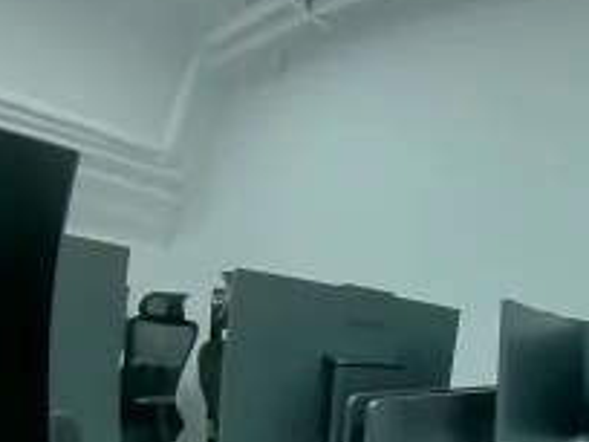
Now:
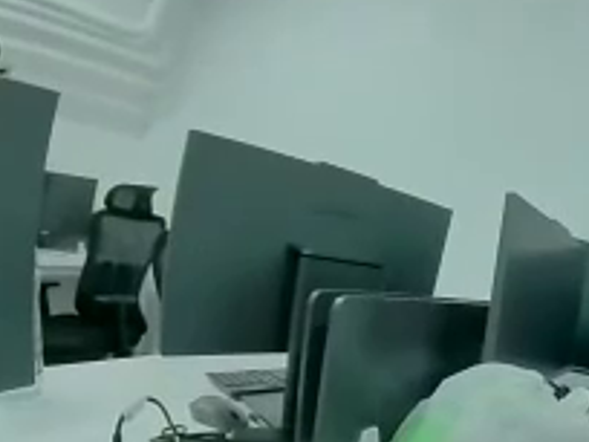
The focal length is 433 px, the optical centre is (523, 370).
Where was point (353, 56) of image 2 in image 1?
[359, 166]
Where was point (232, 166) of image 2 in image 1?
[272, 295]
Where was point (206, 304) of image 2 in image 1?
[259, 413]
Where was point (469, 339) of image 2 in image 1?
[484, 422]
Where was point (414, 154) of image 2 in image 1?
[422, 252]
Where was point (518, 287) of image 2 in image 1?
[521, 372]
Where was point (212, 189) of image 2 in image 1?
[256, 316]
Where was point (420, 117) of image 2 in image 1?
[424, 218]
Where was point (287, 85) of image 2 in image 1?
[301, 195]
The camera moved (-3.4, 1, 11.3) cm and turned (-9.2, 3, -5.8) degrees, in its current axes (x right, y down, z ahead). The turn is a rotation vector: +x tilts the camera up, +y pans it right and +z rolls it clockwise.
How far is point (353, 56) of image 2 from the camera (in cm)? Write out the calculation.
Match in image 1: (359, 166)
Lens distortion: too large to triangulate
Estimated depth: about 171.2 cm
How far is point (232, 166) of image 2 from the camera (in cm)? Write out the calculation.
Match in image 1: (272, 295)
Lens distortion: too large to triangulate
Estimated depth: about 52.1 cm
